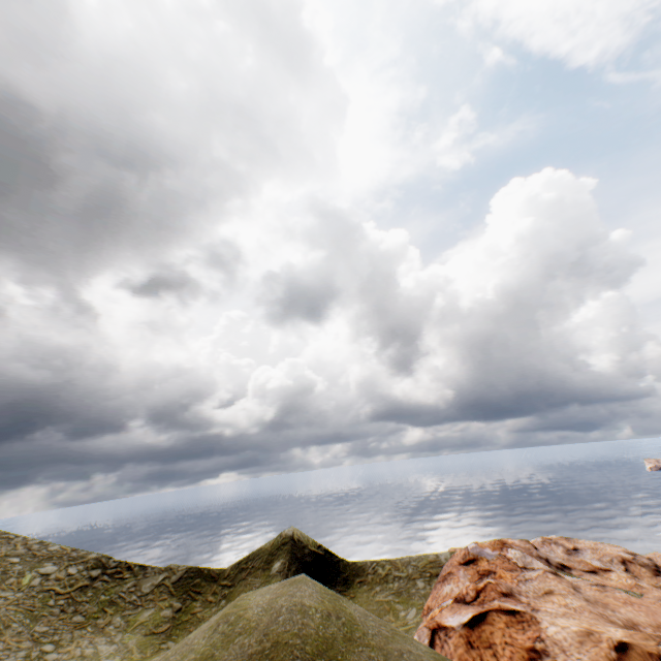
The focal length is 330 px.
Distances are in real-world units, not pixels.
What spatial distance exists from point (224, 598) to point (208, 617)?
1.43 meters

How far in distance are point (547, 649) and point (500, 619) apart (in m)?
2.15

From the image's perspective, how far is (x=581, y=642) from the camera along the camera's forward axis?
1303 centimetres

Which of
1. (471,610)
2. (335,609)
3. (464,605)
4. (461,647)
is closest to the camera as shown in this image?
(335,609)

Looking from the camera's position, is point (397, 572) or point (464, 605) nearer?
point (464, 605)

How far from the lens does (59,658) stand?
19359 mm

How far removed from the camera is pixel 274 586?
10734 mm

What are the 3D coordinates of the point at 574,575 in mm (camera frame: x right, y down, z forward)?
(19770, 19854, 26750)

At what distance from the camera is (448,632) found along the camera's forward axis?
50.4 feet

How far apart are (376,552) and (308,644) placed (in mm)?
84361

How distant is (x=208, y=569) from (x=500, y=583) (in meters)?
22.6

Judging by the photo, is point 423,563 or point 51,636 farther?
point 423,563

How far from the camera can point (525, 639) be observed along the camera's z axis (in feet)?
45.9

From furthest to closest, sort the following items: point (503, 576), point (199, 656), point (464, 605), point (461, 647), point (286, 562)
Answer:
point (286, 562)
point (503, 576)
point (464, 605)
point (461, 647)
point (199, 656)

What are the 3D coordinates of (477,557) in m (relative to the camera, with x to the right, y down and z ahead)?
(10.62, 16.37, 23.86)

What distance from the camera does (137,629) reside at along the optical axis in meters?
22.6

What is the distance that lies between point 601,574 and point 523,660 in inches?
973

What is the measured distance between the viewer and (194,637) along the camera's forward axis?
9.00 meters

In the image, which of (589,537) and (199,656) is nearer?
(199,656)

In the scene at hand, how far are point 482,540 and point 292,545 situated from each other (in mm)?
72362

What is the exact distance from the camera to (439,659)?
30.7 ft

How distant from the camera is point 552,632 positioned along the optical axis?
13859 millimetres

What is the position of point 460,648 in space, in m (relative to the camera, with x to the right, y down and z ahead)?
(5.68, 13.92, 14.48)
